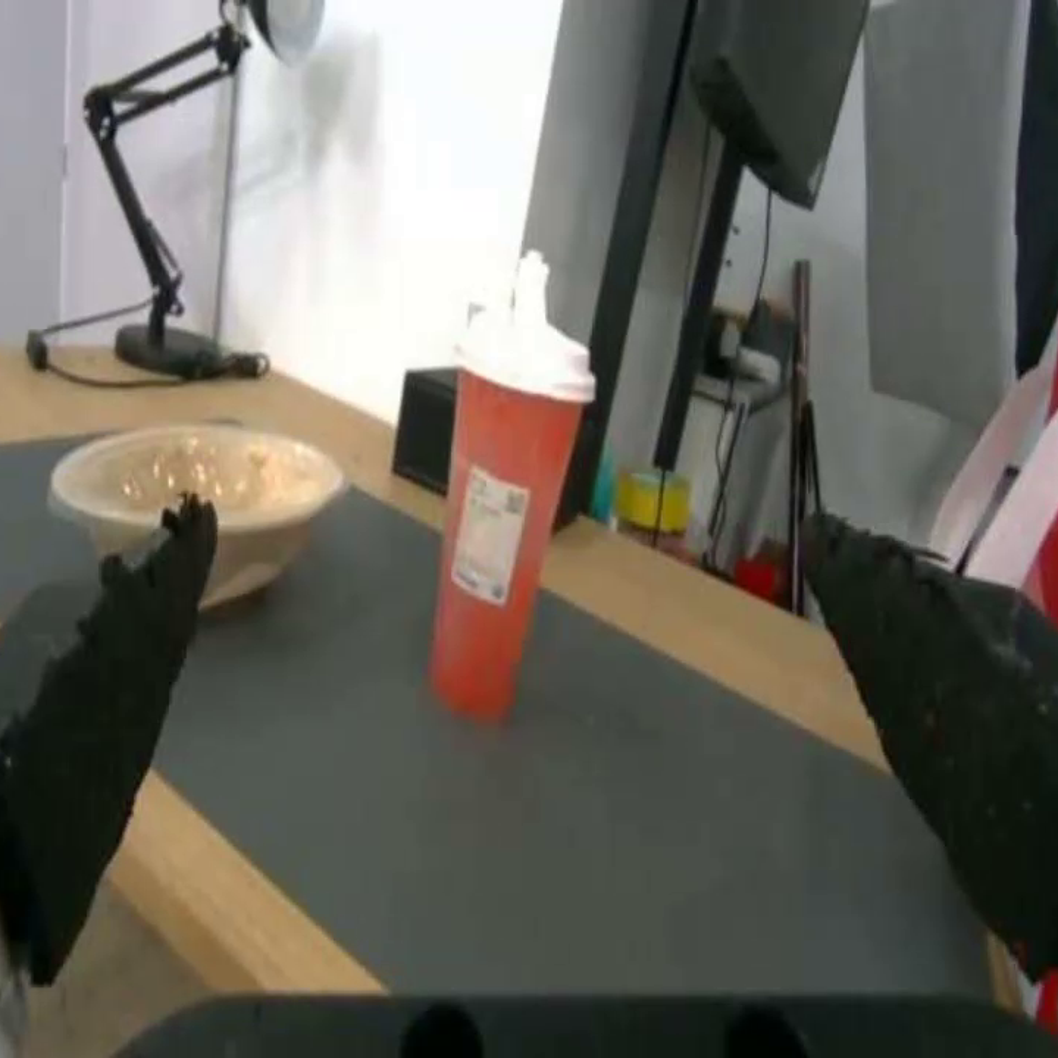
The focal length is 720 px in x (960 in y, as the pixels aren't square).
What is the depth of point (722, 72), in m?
0.788
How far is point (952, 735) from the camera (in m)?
0.090
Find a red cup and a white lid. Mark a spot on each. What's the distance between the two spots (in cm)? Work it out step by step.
Red cup: at (512, 443), depth ≈ 41.3 cm
White lid: at (512, 347), depth ≈ 41.4 cm
Offset in the image plane ≈ 4.2 cm
Depth offset = 41.4 - 41.3 = 0.1 cm
Total distance = sqrt(offset in the image plane^2 + depth offset^2) = sqrt(4.2^2 + 0.1^2) = 4.2 cm
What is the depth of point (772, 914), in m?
0.397
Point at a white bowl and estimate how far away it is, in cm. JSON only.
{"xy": [268, 482], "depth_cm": 58.8}
